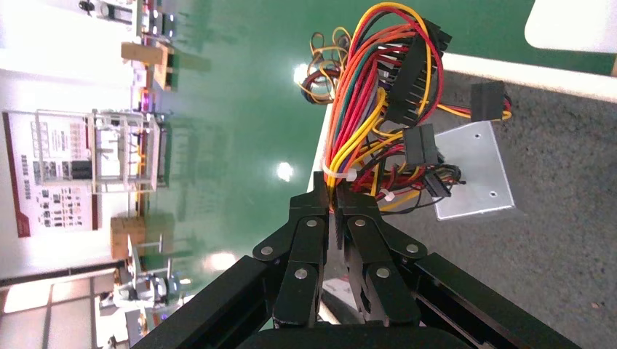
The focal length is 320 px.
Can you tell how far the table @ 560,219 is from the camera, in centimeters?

About 47.3 cm.

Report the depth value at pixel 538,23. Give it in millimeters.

Pixel 538,23 sits about 689 mm away.

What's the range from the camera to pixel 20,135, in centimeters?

About 531.7 cm.

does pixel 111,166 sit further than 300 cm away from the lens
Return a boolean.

true

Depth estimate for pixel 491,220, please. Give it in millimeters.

About 562 mm from the camera.

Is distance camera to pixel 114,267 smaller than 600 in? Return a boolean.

true

